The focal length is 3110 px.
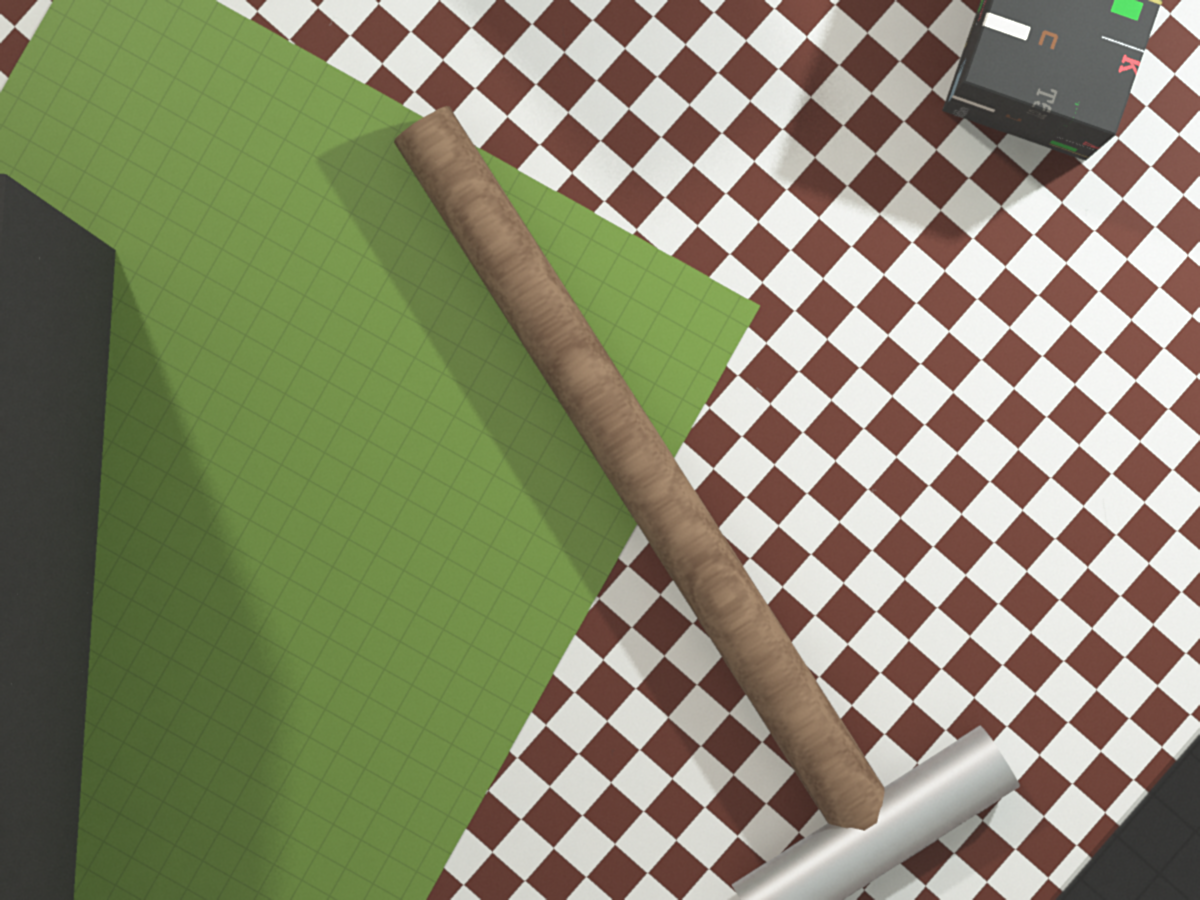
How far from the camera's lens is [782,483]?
1177 mm

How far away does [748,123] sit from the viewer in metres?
1.183

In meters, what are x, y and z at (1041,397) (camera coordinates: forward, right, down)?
(1.179, 0.167, -0.020)

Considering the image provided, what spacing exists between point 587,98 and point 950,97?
0.452 ft

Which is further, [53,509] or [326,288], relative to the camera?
[326,288]

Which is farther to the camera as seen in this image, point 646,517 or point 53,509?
point 646,517

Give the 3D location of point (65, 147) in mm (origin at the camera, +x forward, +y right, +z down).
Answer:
(1182, -203, -115)

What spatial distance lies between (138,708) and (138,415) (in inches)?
4.36

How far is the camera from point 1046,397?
1179 mm

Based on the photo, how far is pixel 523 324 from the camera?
115.7 centimetres

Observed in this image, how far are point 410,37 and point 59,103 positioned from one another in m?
0.136

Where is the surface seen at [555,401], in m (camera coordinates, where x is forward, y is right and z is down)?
(1.178, -0.017, -0.018)

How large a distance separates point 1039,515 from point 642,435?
155mm

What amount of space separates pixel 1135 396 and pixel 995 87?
0.141 meters

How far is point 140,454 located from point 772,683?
0.254m

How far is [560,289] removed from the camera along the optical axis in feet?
3.805

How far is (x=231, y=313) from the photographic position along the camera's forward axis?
46.42 inches

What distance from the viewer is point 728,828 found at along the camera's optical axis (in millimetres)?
1172

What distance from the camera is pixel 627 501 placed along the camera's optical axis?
1.157 metres

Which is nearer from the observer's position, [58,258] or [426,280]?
[58,258]

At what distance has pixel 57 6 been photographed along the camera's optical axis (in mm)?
1184
